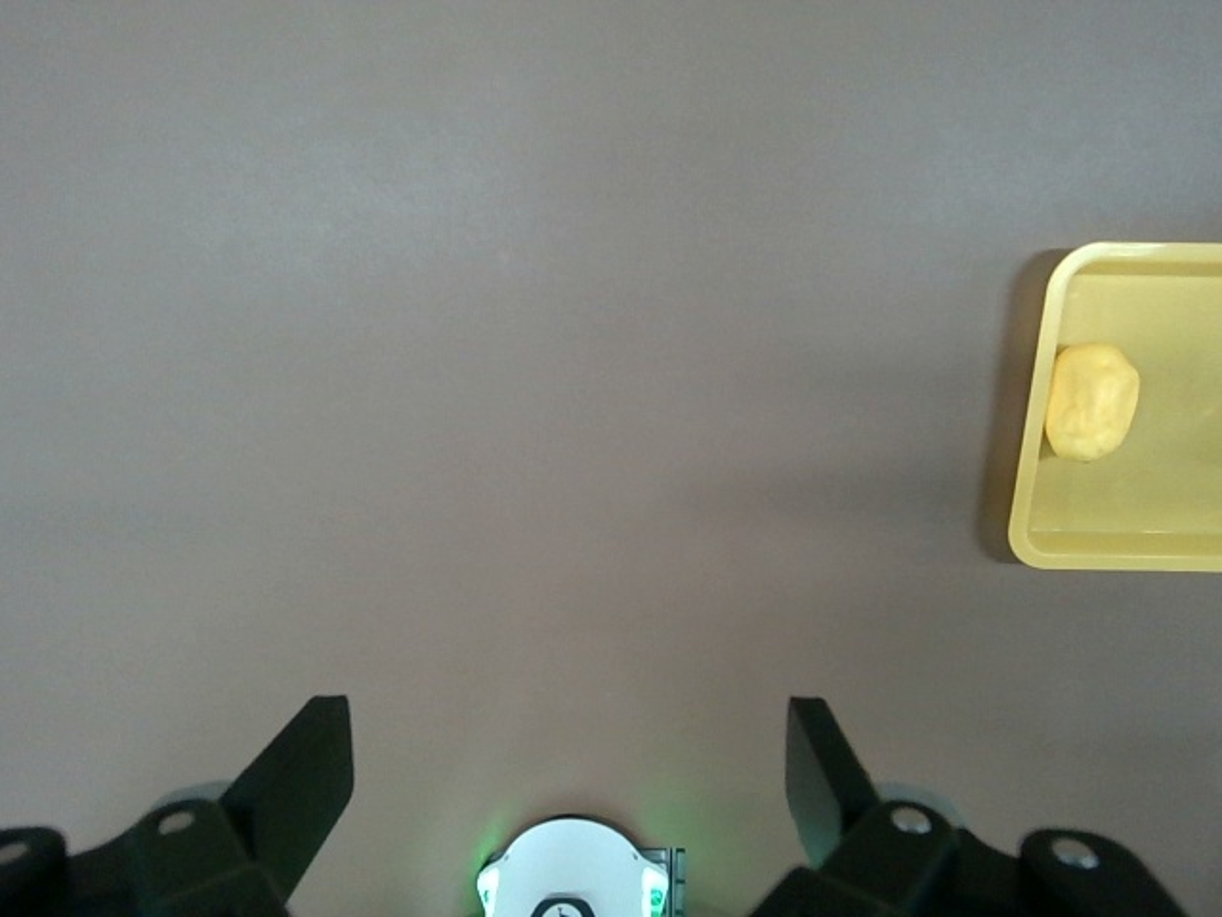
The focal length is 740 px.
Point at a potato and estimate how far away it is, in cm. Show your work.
Position in the image: (1093, 396)
Endpoints: (1083, 459), (1102, 344)
Apparent size = sqrt((1102 - 1083)**2 + (459 - 344)**2) = 117 px
Actual size ~ 9.1 cm
Depth = focal length * actual size / apparent size = 740 * 9.1 / 117 = 57.6 cm
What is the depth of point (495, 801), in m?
0.720
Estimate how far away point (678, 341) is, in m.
0.601
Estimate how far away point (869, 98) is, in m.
0.550
